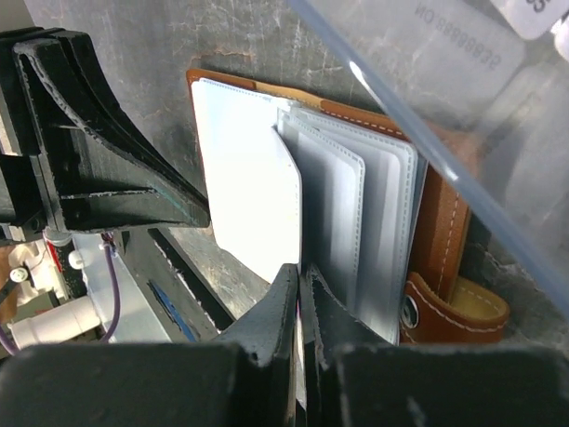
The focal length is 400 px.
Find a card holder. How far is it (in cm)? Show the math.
Location: (331, 166)
Opposite edges: (318, 131), (352, 301)
Span in pixels = √((352 - 318)² + (301 - 131)²) = 173 px
Physical span ≈ 6.4 cm
Depth = focal length · physical span / span in pixels = 400 · 6.4 / 173 = 14.8 cm
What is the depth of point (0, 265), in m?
1.251
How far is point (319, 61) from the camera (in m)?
0.139
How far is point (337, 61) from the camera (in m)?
0.133
